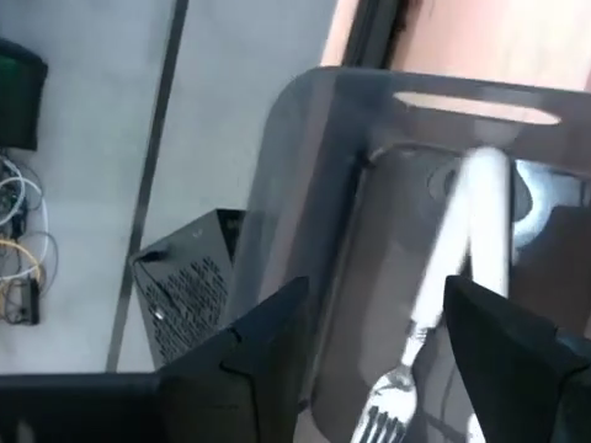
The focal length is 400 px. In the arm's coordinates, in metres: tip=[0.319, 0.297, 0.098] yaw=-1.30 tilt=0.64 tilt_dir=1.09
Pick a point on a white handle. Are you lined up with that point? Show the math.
White handle: pixel (475, 220)
Going straight down, the gripper lands at: (457, 276)
Offset right in the image ≈ 0.011 m
Offset up in the image ≈ 0.025 m
Image right, in the arm's axes = (cos(yaw), sin(yaw)) = (cos(-1.30), sin(-1.30)) = (0.267, -0.964)
Image up, in the arm's axes = (-sin(yaw), cos(yaw)) = (0.964, 0.267)
Move = offset right * image right + offset up * image up = 0.011 * (0.267, -0.964) + 0.025 * (0.964, 0.267) = (0.027, -0.004) m
New position = tip + move = (0.319, 0.297) + (0.027, -0.004) = (0.346, 0.293) m
Length of the move = sqrt(0.027^2 + (-0.004)^2) = 0.027 m
Lined up (within 0.02 m)? 0.027 >= 0.02, so no
